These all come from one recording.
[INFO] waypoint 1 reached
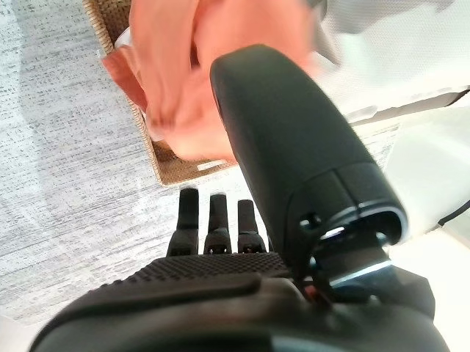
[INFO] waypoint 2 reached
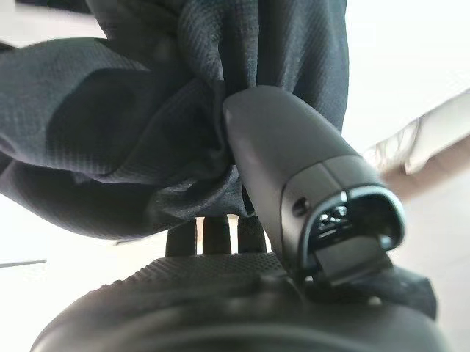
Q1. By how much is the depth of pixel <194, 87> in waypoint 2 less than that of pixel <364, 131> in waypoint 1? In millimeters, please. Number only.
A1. 1018

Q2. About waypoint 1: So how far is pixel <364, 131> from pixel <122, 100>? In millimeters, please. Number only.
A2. 1065

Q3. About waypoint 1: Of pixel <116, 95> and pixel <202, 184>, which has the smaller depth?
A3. pixel <116, 95>

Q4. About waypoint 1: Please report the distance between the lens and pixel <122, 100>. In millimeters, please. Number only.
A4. 636

